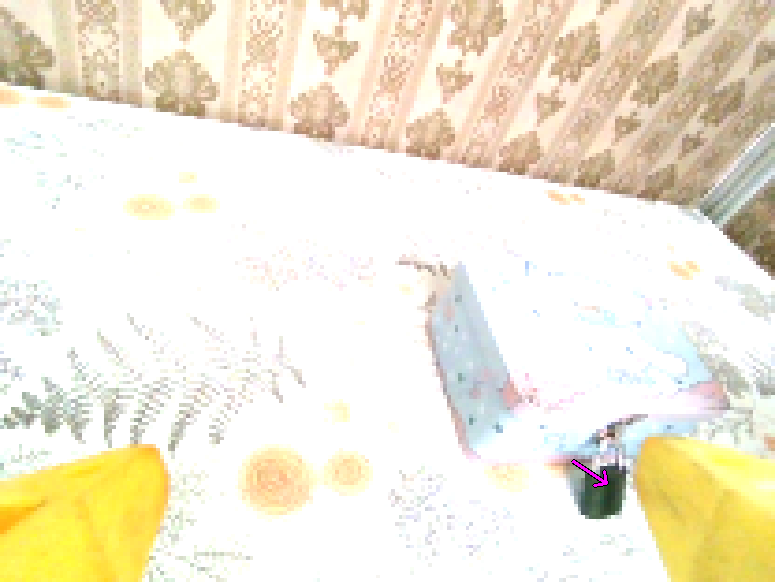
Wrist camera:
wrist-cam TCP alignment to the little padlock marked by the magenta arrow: right 5.2 in, down 6.5 in
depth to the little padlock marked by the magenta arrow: 11.6 in
